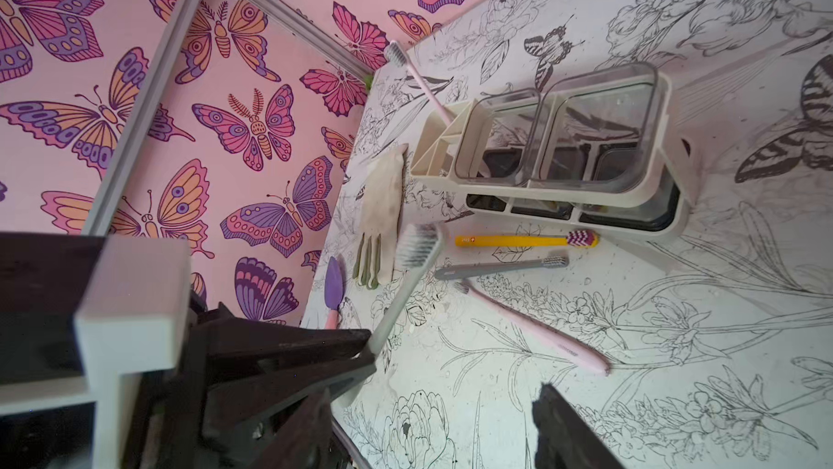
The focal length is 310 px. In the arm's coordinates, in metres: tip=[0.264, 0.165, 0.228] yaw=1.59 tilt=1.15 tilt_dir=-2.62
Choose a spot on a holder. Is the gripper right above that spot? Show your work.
Holder: at (547, 185)
Where the gripper would land: (650, 403)
Gap right in the picture: about -0.004 m
Gap up in the picture: about 0.135 m
Picture right, in the arm's axes = (cos(yaw), sin(yaw)) = (cos(1.59), sin(1.59)) = (-0.019, 1.000)
Picture up, in the arm's axes = (-sin(yaw), cos(yaw)) = (-1.000, -0.019)
Move = gap right * picture right + gap up * picture up = -0.004 * (-0.019, 1.000) + 0.135 * (-1.000, -0.019) = (-0.135, -0.007) m
New position = tip + move = (0.264, 0.165) + (-0.135, -0.007) = (0.129, 0.158) m
Length of the move = sqrt((-0.135)^2 + (-0.007)^2) = 0.135 m
Lined up (within 0.02 m)? 0.135 >= 0.02, so no
